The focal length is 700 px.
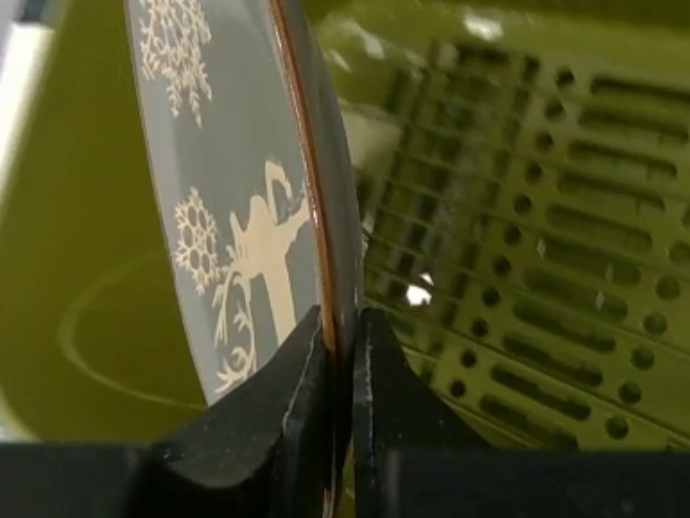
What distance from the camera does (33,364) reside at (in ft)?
1.12

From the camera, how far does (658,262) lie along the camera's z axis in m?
0.29

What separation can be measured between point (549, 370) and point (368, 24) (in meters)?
0.22

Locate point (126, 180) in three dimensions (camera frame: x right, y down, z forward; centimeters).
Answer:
(-11.6, -4.2, 37.9)

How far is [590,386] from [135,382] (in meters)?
0.22

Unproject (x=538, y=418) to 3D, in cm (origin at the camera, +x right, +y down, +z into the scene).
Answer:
(8.6, 7.1, 30.9)

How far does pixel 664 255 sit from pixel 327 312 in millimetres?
212

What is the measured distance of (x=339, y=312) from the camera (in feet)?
0.41

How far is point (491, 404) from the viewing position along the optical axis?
32.4 centimetres

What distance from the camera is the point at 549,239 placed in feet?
1.04

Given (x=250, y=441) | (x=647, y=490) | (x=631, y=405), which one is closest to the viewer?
(x=647, y=490)

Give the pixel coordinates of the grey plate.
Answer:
(207, 108)

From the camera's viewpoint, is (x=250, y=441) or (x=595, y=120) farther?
(x=595, y=120)

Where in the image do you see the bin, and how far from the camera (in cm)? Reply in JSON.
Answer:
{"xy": [610, 20], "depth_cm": 30.3}

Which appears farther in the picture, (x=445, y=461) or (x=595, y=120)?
(x=595, y=120)

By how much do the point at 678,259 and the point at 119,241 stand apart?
28.0 centimetres

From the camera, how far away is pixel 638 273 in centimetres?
29.3

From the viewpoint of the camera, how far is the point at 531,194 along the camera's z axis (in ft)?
1.07

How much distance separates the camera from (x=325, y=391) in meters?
0.10
